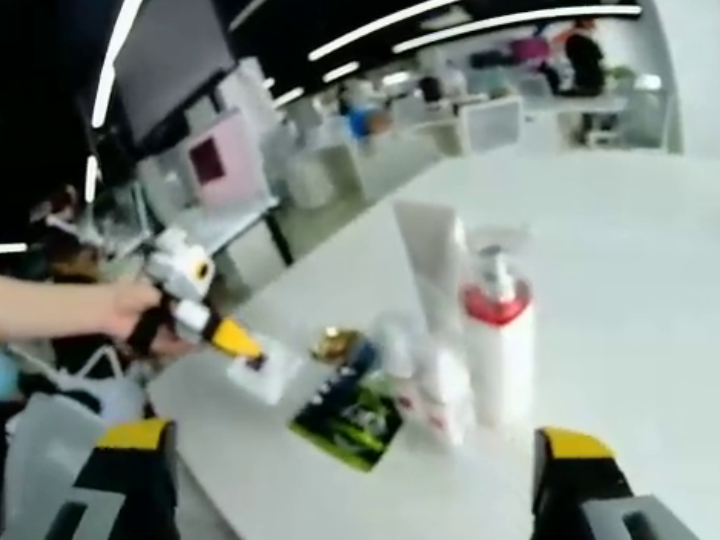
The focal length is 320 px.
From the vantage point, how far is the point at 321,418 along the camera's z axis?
309 mm

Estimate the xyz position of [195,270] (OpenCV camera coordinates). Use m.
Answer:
(-0.196, 0.000, 0.356)

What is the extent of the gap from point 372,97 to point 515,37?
2309 mm

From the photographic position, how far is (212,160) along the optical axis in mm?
751

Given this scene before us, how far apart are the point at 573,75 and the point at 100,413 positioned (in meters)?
4.67

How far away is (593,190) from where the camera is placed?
1.807 ft

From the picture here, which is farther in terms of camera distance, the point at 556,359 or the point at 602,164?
the point at 602,164

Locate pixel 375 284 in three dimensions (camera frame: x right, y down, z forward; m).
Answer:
(0.025, 0.023, 0.519)

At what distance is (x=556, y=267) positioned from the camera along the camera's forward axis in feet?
1.28

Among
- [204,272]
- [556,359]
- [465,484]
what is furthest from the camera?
[204,272]

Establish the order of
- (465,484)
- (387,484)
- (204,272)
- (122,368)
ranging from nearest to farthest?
1. (465,484)
2. (387,484)
3. (204,272)
4. (122,368)

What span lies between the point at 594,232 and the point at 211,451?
62.6 centimetres

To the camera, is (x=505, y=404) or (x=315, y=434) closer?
(x=505, y=404)

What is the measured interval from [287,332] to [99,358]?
4.256 ft

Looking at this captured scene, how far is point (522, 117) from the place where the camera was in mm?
1612

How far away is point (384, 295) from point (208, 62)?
0.54 meters

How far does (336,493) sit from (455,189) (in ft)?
2.46

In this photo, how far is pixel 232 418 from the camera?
0.35 m

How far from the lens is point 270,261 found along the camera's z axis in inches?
75.82

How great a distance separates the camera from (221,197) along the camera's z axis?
2.617 ft

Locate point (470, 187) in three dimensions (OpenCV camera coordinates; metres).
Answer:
(0.281, -0.209, 0.780)

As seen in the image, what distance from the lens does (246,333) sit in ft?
1.04

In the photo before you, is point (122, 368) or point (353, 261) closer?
point (353, 261)
